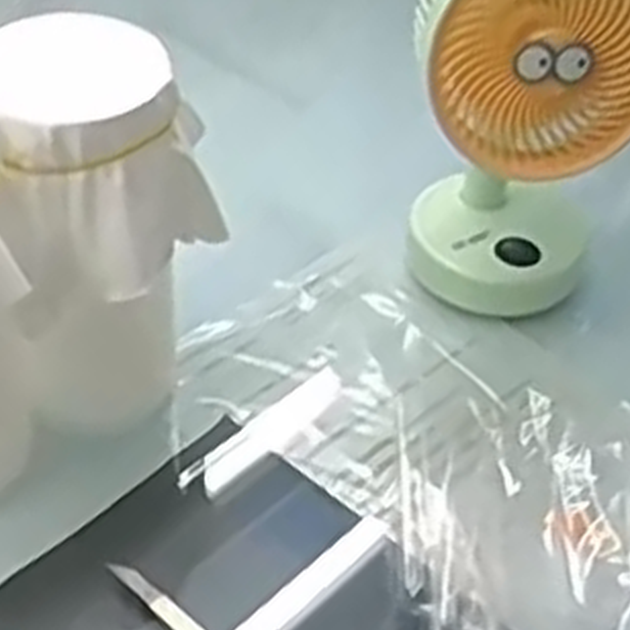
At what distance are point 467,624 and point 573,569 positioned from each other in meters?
0.065

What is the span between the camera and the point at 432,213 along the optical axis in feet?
2.579

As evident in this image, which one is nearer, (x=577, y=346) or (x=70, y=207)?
(x=70, y=207)

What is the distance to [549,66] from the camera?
638 millimetres

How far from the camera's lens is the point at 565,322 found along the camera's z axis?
76.2cm

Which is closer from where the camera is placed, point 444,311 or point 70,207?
point 70,207

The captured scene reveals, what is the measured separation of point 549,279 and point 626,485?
0.158 metres

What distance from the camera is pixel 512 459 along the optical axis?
655mm

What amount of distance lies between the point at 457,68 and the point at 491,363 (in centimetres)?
18.1

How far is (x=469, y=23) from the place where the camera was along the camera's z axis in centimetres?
63.3

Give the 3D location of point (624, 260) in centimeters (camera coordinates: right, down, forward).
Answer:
(34.2, -5.9, 135.9)

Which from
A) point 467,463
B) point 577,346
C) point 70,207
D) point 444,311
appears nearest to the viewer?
point 70,207

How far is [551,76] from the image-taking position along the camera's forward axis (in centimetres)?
64.0

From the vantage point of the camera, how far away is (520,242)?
75.9 centimetres

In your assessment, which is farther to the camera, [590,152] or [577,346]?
[577,346]

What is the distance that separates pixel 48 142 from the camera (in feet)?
1.782

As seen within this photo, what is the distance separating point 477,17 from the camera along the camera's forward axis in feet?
2.071

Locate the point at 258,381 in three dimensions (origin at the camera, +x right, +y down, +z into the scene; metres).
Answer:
(-0.033, 0.039, 0.720)

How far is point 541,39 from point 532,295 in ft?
0.572

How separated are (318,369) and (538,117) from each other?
0.191 metres

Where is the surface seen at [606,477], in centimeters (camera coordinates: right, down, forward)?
(15.5, 8.7, 64.9)

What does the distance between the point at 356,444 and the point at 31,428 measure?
17.9 centimetres

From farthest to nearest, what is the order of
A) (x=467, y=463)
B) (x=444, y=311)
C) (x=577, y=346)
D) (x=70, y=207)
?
(x=577, y=346), (x=444, y=311), (x=467, y=463), (x=70, y=207)
